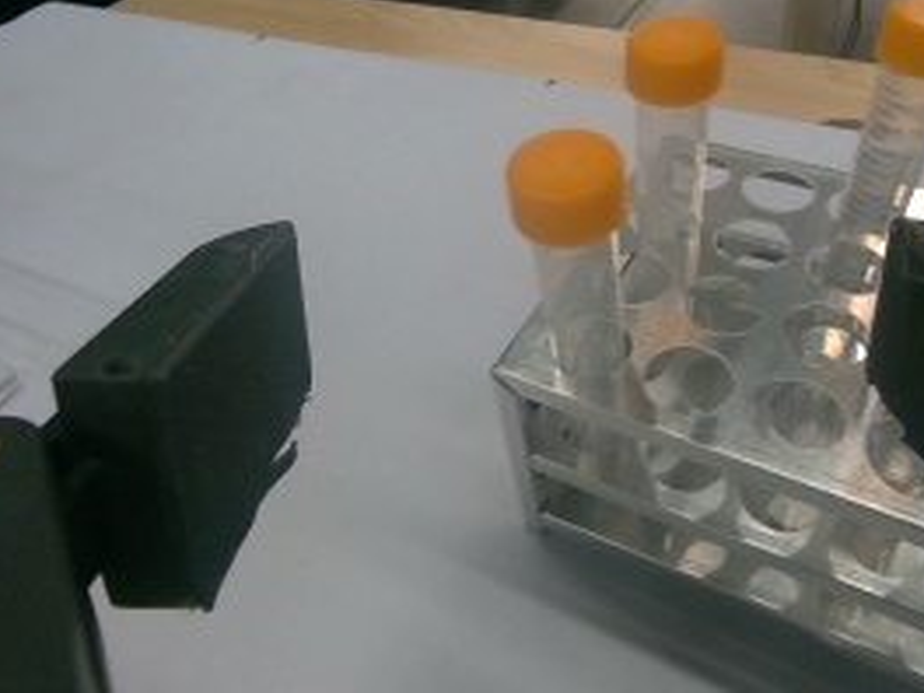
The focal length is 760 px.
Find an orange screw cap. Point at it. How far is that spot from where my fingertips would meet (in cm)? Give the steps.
Where the fingertips would meet: pixel (595, 317), depth ≈ 11.2 cm
Orange screw cap: pixel (677, 43), depth ≈ 15.9 cm
Ahead = object depth - fingertip depth = 15.9 - 11.2 = 4.7 cm
Right of the fingertips ≈ 2.1 cm
Down from the fingertips ≈ -5.5 cm
Distance = √(ahead² + right² + down²) = √(4.7² + 2.1² + (-5.5)²) = 7.5 cm
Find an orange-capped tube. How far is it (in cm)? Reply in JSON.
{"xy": [565, 173], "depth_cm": 13.0}
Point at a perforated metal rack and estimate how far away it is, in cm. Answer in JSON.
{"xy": [719, 456], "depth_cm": 15.1}
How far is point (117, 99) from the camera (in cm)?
43.1
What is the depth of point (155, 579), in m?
0.071
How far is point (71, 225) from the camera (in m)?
0.347
